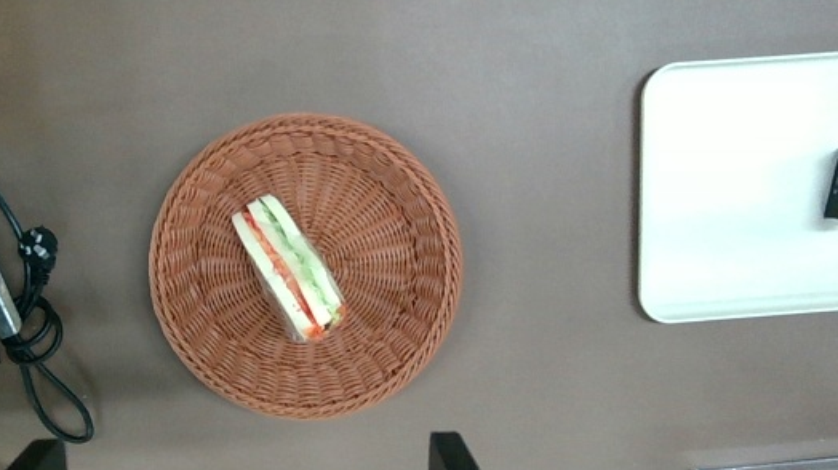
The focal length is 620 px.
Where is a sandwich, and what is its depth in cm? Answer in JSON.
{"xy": [296, 277], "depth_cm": 53.7}
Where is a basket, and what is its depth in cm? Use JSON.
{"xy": [370, 208], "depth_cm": 61.7}
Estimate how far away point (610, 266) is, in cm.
64.4
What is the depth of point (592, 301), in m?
0.650
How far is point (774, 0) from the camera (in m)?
0.604
